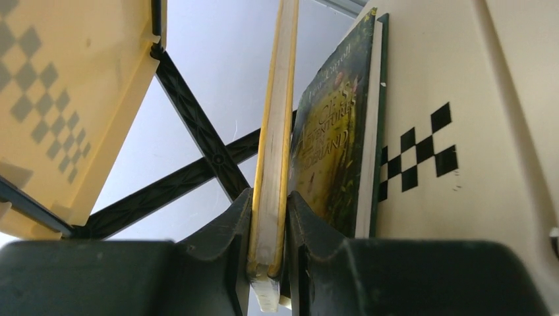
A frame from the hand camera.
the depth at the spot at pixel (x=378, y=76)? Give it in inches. Roughly 7.8 inches.
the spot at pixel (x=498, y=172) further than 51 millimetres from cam Yes.
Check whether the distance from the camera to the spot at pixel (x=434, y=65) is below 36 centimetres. Yes.
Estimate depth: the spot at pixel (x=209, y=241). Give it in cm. 8.0 centimetres from the camera.
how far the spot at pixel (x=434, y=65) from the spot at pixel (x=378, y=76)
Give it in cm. approx 4.5 centimetres
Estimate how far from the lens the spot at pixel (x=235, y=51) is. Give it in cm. I'd say 51.3 centimetres.
